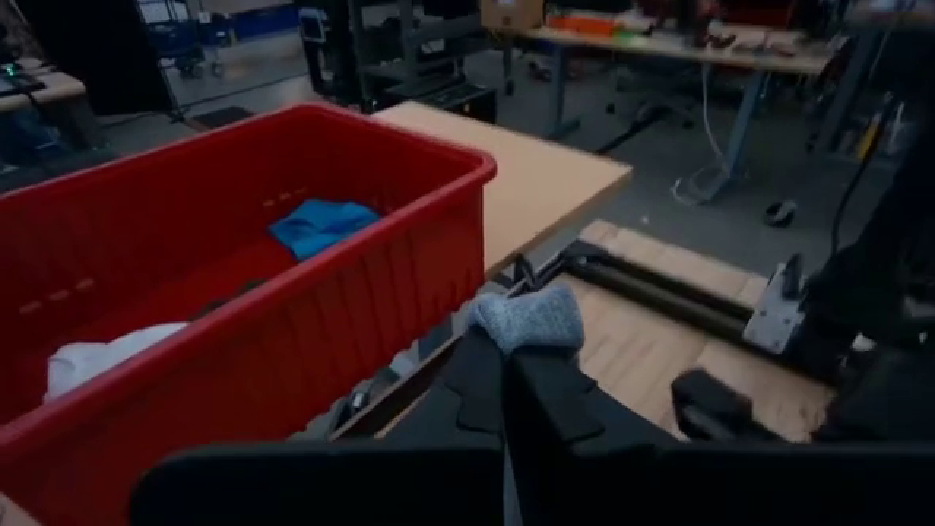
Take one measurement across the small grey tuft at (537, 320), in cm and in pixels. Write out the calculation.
Physical span ≈ 2.1 cm
Edge pixels: (481, 328), (581, 315)
Span in pixels = √((581 − 481)² + (328 − 315)²) = 101 px
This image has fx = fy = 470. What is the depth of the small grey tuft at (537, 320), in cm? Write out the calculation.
Depth = focal length × physical span / span in pixels = 470 × 2.1 / 101 = 9.8 cm
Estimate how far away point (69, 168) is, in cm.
207.9
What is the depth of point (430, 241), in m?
0.561
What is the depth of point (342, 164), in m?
0.822
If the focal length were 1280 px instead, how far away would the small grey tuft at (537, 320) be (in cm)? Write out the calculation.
Depth = focal length × physical span / span in pixels = 1280 × 2.1 / 101 = 26.6 cm
